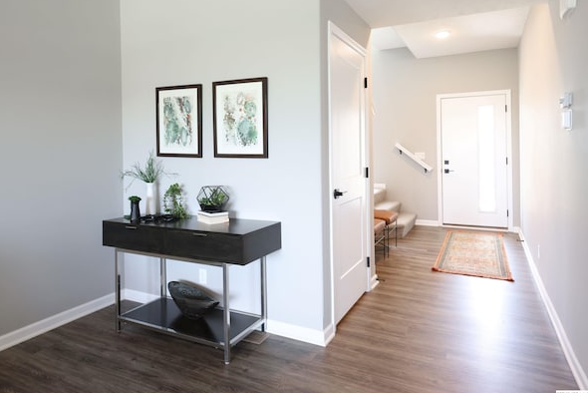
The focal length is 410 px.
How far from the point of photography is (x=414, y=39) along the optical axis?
559 centimetres

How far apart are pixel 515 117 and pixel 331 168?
474 cm

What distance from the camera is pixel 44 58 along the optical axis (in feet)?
9.31

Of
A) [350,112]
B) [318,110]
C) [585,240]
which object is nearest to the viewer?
[585,240]

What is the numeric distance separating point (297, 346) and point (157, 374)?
34.3 inches

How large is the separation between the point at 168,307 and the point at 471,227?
5190mm

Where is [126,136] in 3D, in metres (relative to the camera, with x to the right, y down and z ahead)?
(-1.43, -0.51, 3.45)

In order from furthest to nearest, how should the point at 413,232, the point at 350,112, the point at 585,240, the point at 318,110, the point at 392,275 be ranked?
the point at 413,232
the point at 392,275
the point at 350,112
the point at 318,110
the point at 585,240

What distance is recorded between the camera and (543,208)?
11.7ft

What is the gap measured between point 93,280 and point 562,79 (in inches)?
145

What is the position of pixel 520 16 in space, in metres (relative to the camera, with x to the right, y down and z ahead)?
(2.58, -2.05, 4.69)

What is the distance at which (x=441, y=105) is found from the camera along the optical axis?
668 centimetres

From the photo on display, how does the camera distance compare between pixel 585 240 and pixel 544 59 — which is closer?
pixel 585 240

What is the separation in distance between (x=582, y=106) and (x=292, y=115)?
5.27ft

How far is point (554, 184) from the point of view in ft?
9.84

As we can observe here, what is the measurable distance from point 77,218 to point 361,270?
2353mm

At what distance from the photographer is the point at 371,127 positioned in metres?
3.92

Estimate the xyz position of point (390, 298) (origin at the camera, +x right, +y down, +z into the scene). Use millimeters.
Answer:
(830, 882, 3573)

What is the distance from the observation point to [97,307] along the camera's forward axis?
3.32 m

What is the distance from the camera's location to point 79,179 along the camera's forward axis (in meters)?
3.13

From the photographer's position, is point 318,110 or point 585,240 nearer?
point 585,240

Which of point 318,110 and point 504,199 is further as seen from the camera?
point 504,199

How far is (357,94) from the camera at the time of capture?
11.2ft
